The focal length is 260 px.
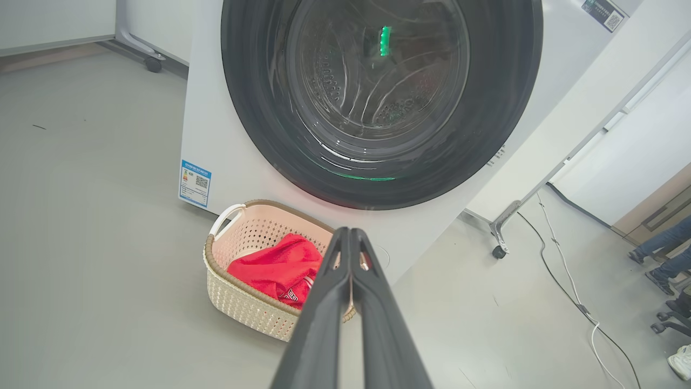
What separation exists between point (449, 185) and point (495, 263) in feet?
2.869

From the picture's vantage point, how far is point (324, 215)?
0.575 meters

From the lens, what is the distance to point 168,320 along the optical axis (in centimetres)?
41.3

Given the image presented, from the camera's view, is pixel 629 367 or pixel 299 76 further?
pixel 629 367

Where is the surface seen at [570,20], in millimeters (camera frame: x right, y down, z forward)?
(315, -264, 354)

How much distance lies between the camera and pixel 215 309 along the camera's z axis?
46.4cm

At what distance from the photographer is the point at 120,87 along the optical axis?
755mm

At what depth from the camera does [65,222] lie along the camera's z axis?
1.382 feet

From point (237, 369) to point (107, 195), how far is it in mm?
418

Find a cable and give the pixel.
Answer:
(564, 262)

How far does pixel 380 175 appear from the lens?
0.479 m

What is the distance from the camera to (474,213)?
1251 millimetres

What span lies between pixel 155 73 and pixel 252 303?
98.5cm

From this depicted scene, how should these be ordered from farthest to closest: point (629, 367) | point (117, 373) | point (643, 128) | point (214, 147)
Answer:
point (643, 128) > point (629, 367) > point (214, 147) > point (117, 373)

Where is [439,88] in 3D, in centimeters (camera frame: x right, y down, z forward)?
(15.3, -19.7, 43.6)

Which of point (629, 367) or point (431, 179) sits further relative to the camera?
point (629, 367)

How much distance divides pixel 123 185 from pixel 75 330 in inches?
12.02

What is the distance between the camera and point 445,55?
0.411 meters
